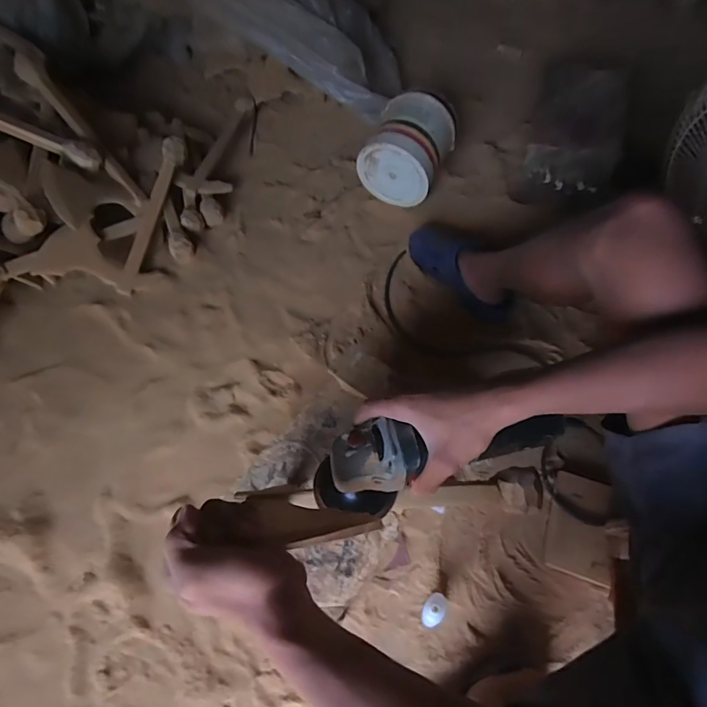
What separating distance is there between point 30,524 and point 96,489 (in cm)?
9.5

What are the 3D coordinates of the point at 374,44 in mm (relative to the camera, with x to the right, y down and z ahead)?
(60, -820, 1123)

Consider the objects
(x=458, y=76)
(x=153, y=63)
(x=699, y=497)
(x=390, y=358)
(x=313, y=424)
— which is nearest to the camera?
(x=699, y=497)

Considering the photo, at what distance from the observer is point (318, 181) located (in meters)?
1.080

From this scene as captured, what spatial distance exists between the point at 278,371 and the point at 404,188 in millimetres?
505

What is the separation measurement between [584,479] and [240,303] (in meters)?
0.744

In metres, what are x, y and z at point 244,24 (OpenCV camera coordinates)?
(-0.258, -0.793, 1.046)

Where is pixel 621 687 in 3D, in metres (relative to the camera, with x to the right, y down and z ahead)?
(0.235, 0.292, 0.364)

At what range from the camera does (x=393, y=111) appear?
0.937 meters

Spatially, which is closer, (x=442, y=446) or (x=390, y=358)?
(x=442, y=446)

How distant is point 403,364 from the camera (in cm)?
81.7

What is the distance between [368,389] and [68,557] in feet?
1.748

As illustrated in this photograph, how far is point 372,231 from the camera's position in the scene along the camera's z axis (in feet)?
3.290

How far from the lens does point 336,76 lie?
1059mm

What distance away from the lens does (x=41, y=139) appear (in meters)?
0.883

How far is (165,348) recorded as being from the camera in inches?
34.92

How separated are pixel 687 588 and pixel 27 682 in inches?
32.19

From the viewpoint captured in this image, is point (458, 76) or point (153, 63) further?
point (458, 76)

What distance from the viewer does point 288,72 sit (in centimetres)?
114.4

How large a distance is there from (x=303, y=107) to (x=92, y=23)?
0.525 metres

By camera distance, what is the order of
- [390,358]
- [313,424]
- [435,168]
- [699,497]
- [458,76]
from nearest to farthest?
[699,497]
[313,424]
[390,358]
[435,168]
[458,76]

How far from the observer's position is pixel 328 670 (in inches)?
11.20

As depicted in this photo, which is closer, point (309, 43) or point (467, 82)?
point (309, 43)
